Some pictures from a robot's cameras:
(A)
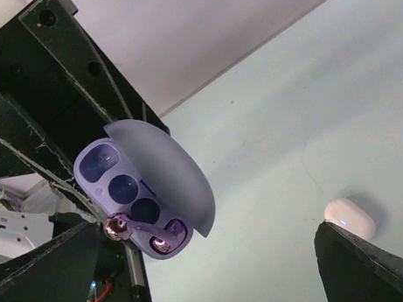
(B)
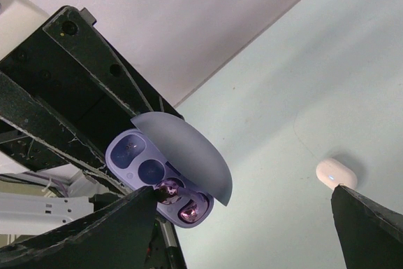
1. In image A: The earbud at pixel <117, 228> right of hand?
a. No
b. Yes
a
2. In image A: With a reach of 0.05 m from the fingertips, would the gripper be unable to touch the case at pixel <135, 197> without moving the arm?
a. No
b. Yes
a
